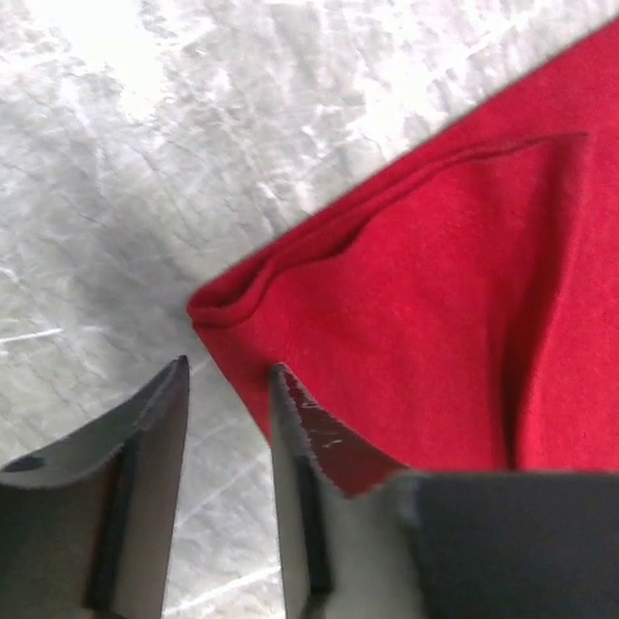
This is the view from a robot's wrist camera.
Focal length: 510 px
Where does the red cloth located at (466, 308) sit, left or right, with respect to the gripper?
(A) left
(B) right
B
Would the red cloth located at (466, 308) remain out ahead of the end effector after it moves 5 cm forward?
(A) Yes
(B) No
B
